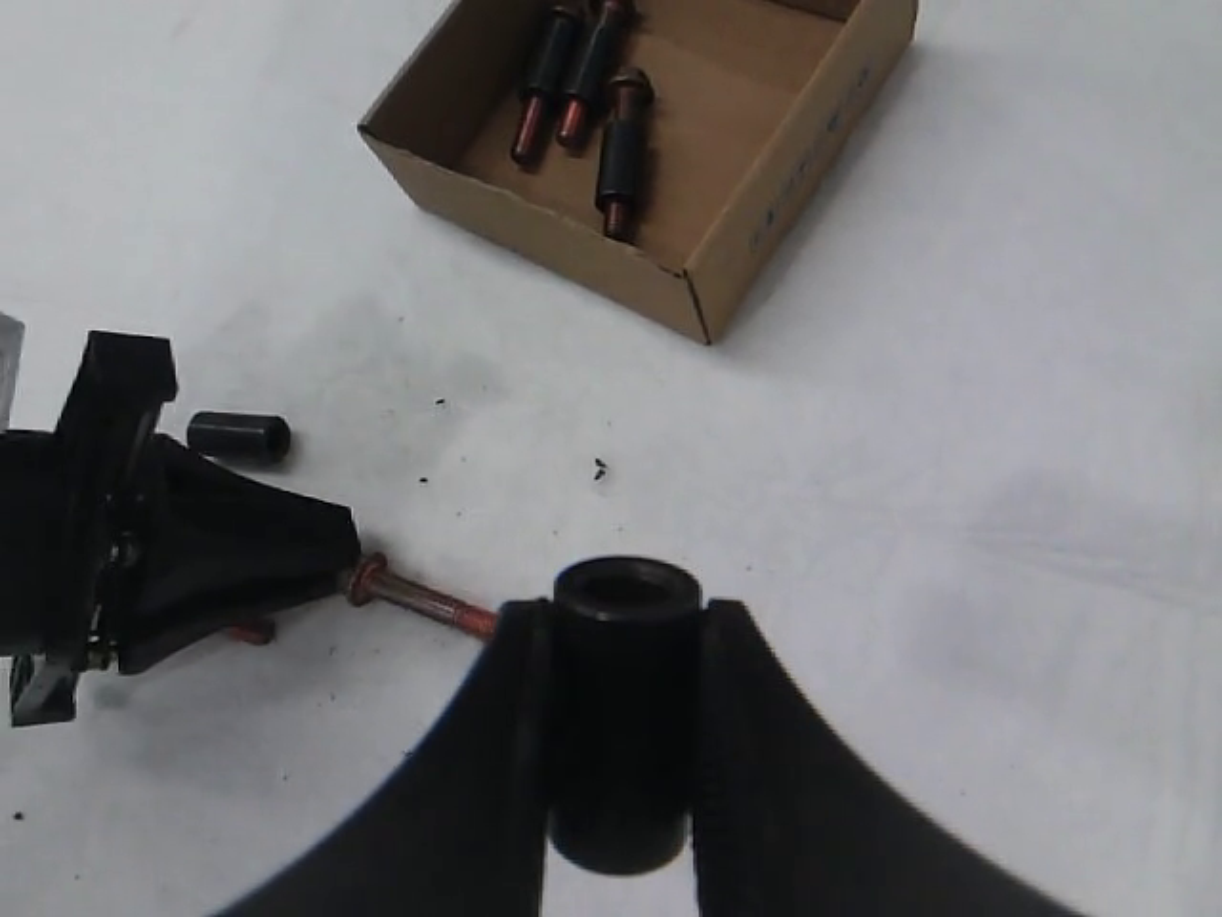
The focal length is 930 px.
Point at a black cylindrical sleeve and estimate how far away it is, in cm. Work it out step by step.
Pixel: (621, 747)
Endpoints: (614, 875), (630, 557)
Size in pixels = sqrt((630 - 614)^2 + (875 - 557)^2) = 318 px
Real size: about 3.7 cm
Distance from the camera = focal length * real size / size in pixels = 930 * 3.7 / 318 = 10.8 cm
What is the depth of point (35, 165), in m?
0.460
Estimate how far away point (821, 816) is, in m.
0.069
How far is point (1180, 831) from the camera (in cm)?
26.1
